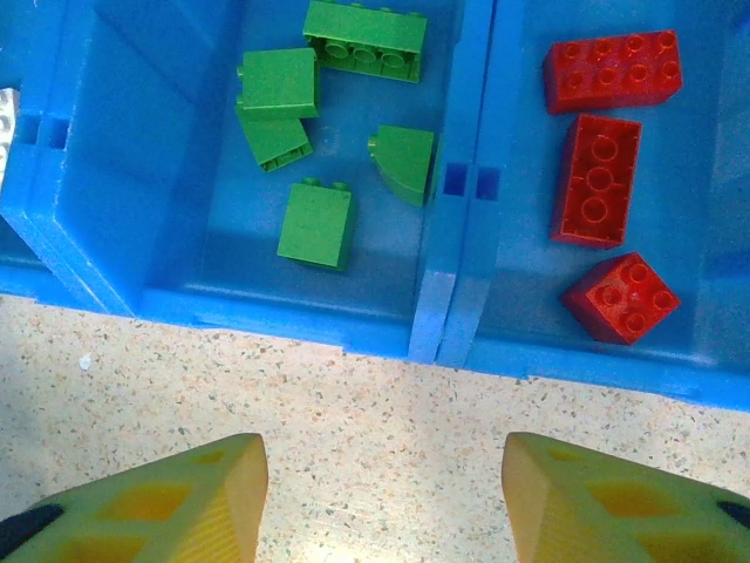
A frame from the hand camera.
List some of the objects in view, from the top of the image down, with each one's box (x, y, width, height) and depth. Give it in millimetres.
green toy brick: [304, 0, 123, 82], 236 mm
blue plastic bin: [437, 0, 313, 409], 247 mm
blue plastic bin: [0, 0, 493, 362], 198 mm
red toy brick: [544, 30, 138, 84], 234 mm
green toy brick: [238, 48, 81, 73], 239 mm
green toy brick: [236, 103, 77, 69], 253 mm
red toy brick: [551, 114, 90, 135], 235 mm
green toy brick: [368, 126, 67, 80], 232 mm
green toy brick: [277, 178, 78, 93], 231 mm
red toy brick: [560, 252, 120, 93], 209 mm

